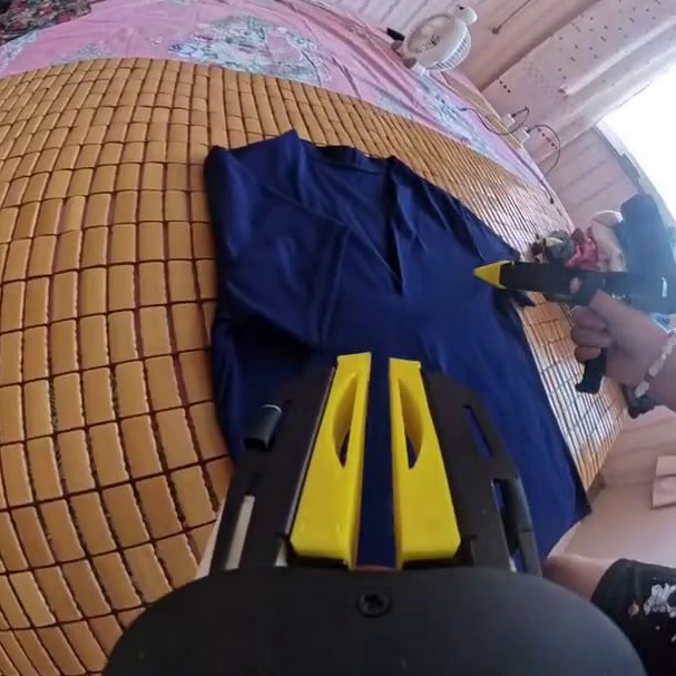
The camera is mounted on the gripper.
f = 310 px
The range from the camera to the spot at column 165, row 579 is 16.0 centimeters.
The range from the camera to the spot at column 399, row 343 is 34.6 centimeters.
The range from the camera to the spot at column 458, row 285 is 44.8 centimeters.
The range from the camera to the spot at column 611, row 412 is 59.3 centimeters.
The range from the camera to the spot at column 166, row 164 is 29.1 centimeters.
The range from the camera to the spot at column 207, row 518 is 19.2 centimeters.
